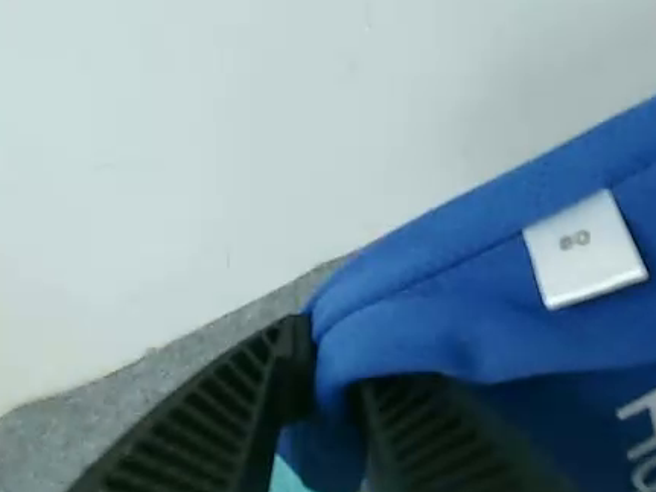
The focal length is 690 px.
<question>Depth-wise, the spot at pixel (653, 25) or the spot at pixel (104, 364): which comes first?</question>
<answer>Should be the spot at pixel (653, 25).</answer>
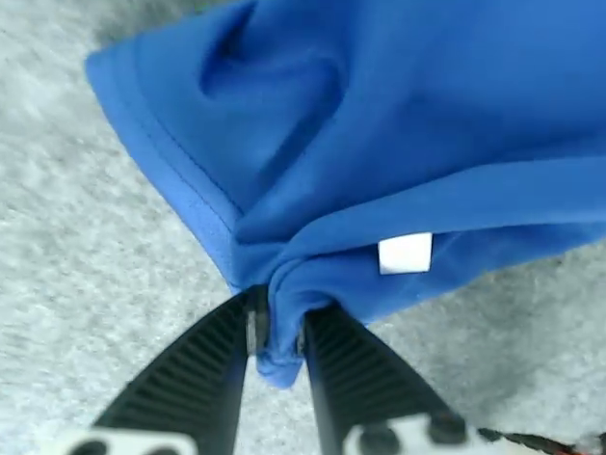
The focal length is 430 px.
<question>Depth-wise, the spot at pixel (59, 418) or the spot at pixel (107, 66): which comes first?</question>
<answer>Should be the spot at pixel (107, 66).</answer>
